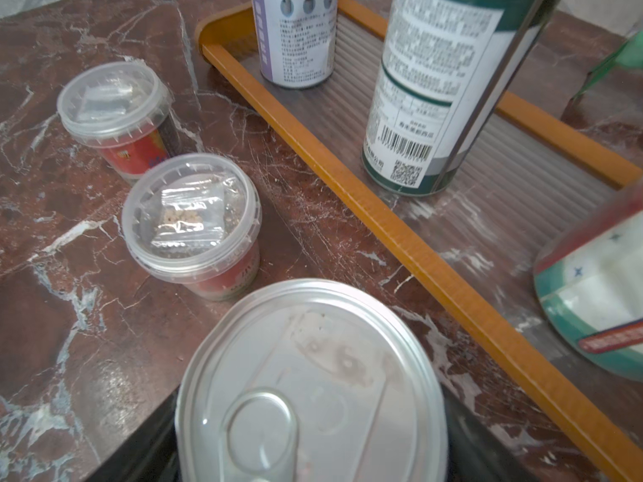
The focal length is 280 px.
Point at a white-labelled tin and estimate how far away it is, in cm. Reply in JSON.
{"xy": [294, 2], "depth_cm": 21.4}
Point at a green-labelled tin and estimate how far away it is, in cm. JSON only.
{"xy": [465, 25], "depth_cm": 12.0}
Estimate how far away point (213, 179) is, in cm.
16.0
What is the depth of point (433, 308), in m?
0.186
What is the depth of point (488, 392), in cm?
16.2
